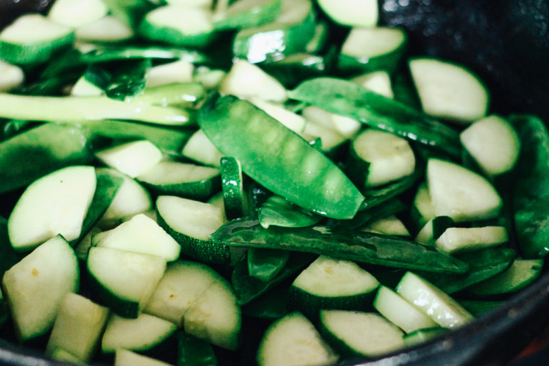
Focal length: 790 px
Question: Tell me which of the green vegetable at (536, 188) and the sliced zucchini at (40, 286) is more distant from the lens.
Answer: the green vegetable

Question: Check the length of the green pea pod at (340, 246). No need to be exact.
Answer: 8 centimeters

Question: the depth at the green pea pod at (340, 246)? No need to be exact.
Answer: 25 centimeters

